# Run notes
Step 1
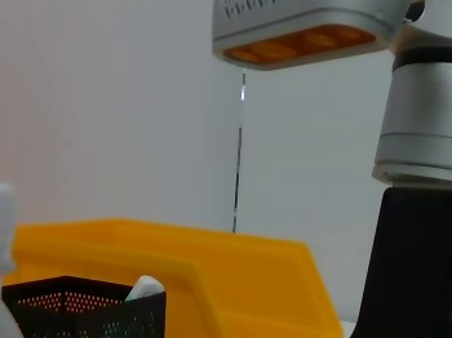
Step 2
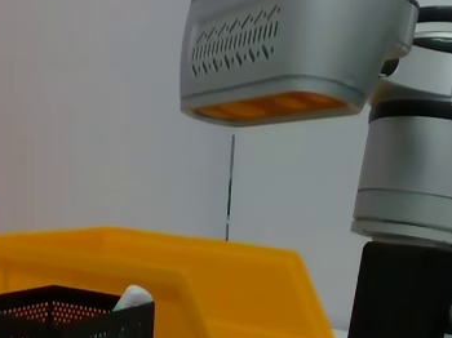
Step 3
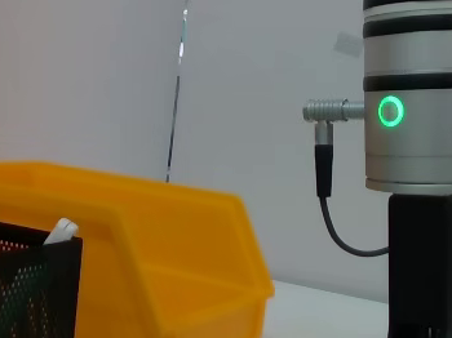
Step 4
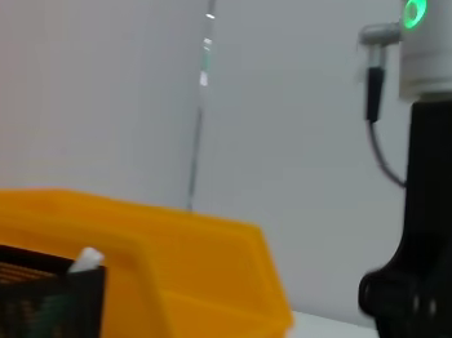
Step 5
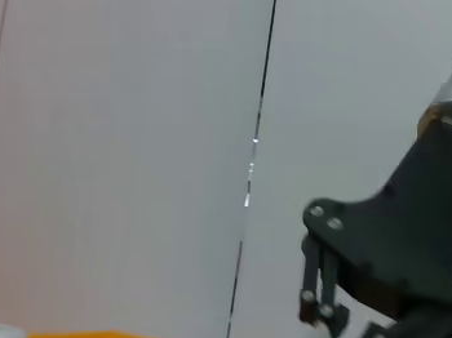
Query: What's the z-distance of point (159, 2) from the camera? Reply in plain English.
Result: That's 31.9in.
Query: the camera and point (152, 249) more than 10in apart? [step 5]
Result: Yes.
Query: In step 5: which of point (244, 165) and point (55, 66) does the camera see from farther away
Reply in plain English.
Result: Point (244, 165).
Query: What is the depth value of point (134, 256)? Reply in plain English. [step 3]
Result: It's roughly 16.4in from the lens.
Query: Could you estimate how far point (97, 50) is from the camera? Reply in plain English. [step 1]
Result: Estimated at 28.7in.
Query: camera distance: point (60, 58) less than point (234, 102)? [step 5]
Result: Yes.
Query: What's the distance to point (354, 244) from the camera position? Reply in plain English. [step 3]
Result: The camera is 32.7in from point (354, 244).
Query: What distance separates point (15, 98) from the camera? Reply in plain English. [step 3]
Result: Depth: 27.1in.
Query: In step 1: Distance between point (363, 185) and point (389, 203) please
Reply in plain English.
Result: The distance is about 22.2in.
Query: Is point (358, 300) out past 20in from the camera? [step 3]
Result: Yes.
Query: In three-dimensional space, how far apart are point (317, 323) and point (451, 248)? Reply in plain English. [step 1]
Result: They're about 10.7in apart.
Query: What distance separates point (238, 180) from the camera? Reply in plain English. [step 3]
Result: About 34.6in.
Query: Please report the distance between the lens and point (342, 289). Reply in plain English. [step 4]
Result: Approximately 33.2in.
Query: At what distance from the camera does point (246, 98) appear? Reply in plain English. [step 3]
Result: I'd estimate 34.3in.
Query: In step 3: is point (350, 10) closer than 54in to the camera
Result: Yes.
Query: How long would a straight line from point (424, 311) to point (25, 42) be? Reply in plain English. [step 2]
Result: My estimate is 18.6in.
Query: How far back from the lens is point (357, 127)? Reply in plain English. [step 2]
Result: I'd estimate 34.1in.
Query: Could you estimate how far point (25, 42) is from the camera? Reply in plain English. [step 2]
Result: Estimated at 26.1in.
